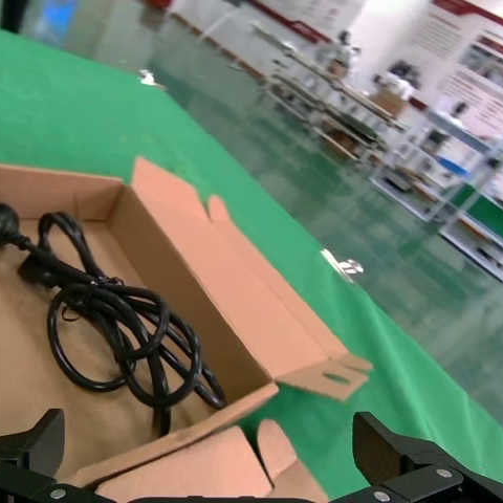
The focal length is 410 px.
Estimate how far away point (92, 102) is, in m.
0.695
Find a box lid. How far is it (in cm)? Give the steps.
Location: (279, 327)
Opposite edges: (135, 165), (345, 398)
Size in pixels = √((345 - 135)² + (398 - 165)²) = 314 px
Real size ≈ 30.9 cm
Depth = focal length × real size / size in pixels = 410 × 30.9 / 314 = 40.3 cm
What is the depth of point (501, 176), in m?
4.482
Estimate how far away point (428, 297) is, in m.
3.385
